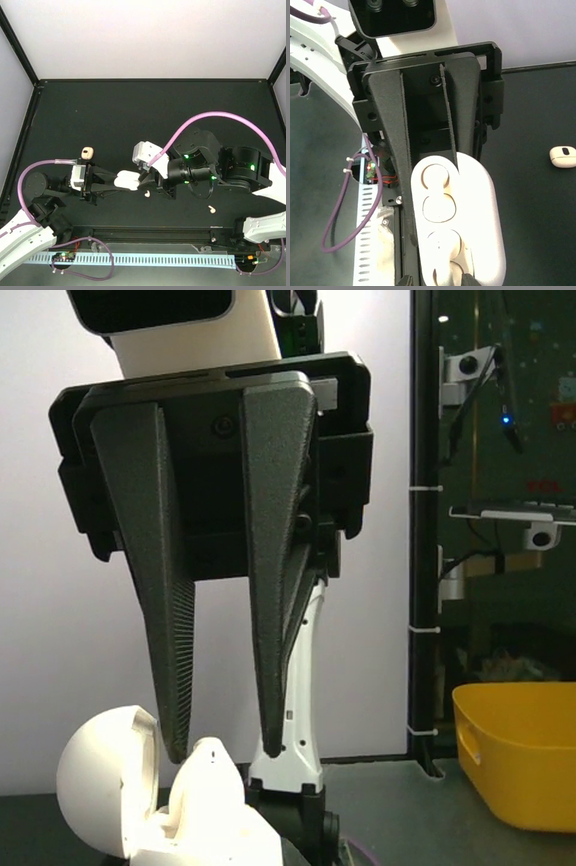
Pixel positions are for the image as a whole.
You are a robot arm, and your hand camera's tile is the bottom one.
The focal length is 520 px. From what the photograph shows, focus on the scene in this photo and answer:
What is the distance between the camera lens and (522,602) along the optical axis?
7.835ft

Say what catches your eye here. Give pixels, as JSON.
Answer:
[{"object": "open charging case", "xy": [209, 824]}]

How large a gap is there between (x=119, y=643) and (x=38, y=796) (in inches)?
9.92

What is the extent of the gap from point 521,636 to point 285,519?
2.50m

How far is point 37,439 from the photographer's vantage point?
0.70 metres

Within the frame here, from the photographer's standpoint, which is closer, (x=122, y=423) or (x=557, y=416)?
(x=122, y=423)

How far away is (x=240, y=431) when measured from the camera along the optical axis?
0.15 meters

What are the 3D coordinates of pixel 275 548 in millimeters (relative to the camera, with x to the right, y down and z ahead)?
(-4, -7, 132)

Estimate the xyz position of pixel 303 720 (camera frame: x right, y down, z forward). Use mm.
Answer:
(12, 128, 477)

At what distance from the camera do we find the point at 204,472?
0.522ft

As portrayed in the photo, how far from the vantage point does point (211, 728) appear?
0.80 metres

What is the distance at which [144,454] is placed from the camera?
13.6 centimetres

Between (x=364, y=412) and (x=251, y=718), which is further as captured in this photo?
(x=251, y=718)

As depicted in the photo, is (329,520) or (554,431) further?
(554,431)

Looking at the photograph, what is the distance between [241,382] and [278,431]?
2.1 centimetres

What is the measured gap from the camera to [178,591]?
136 mm

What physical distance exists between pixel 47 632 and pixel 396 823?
545mm

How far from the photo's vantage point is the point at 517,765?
25.31 inches
